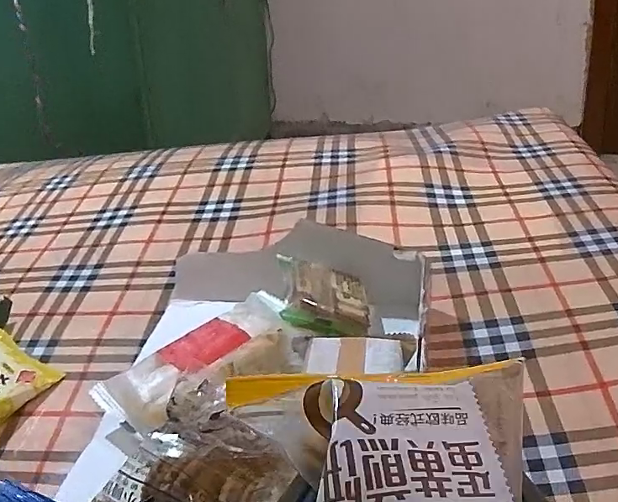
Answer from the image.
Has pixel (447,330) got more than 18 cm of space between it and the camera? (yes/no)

Yes.

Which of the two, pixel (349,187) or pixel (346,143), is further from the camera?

Pixel (346,143).

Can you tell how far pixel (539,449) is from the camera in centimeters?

26.6 cm or so.

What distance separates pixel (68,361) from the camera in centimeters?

Approximately 36.5 cm.

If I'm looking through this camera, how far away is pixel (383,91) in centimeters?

It's roughly 164.3 cm from the lens.

